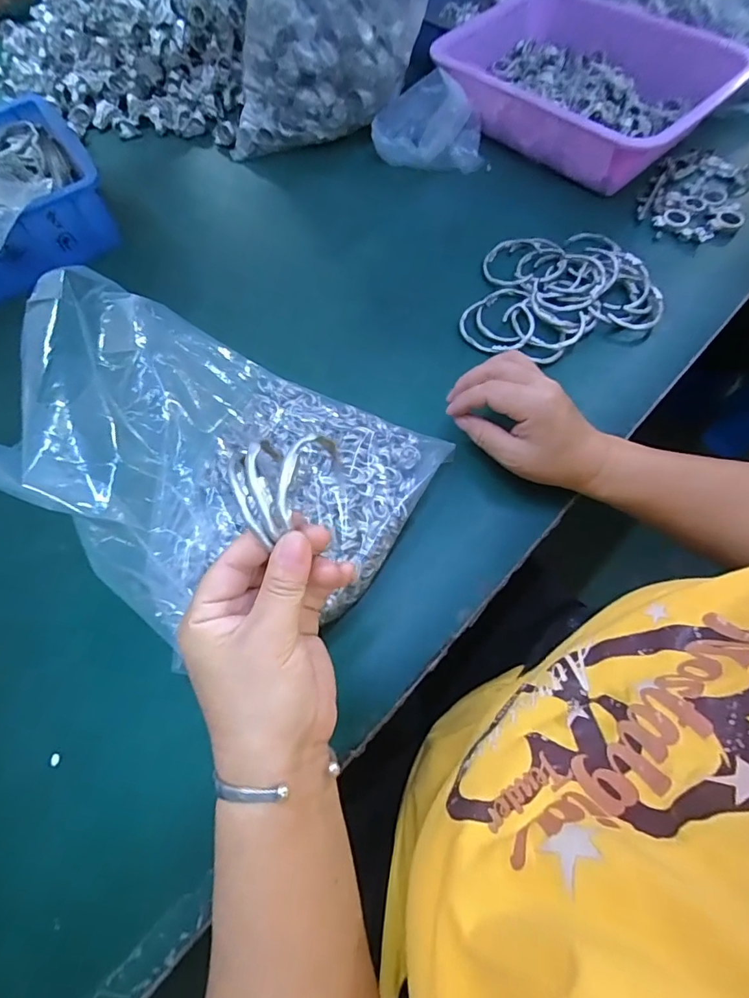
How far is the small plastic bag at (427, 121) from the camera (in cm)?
57.9
